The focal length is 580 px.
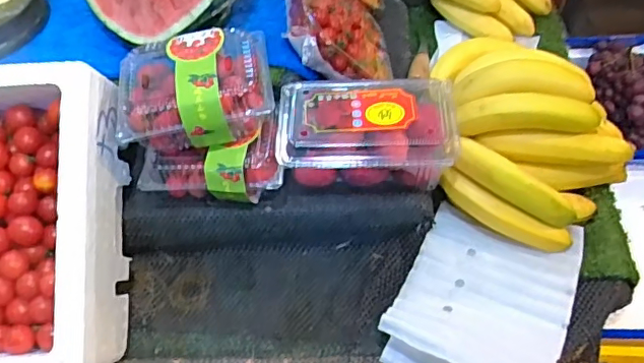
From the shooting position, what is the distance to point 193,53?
56.5cm

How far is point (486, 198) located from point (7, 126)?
19.57 inches

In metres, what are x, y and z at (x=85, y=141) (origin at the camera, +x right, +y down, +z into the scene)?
(-0.222, -0.037, 0.543)

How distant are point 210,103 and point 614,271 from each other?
0.44 metres

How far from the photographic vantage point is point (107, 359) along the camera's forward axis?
561 millimetres

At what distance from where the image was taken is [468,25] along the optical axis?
793 millimetres

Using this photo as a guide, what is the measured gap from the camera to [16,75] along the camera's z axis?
1.867ft

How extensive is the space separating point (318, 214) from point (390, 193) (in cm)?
8.0

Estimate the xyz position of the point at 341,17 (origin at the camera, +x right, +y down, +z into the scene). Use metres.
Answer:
(0.022, -0.184, 0.654)

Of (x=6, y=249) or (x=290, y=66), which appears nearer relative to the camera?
(x=6, y=249)

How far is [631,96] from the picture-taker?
121.8 cm

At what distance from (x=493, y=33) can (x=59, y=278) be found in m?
0.61

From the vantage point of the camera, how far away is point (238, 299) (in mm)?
640

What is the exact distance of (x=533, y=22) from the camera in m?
0.81

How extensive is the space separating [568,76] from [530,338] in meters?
0.27

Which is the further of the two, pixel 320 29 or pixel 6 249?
pixel 320 29

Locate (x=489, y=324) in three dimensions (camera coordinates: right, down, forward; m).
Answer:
(0.162, 0.139, 0.561)

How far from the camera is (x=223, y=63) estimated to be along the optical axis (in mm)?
586

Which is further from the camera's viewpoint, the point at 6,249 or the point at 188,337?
the point at 188,337

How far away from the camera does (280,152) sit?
22.80 inches

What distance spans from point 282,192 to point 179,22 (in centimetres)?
20.7
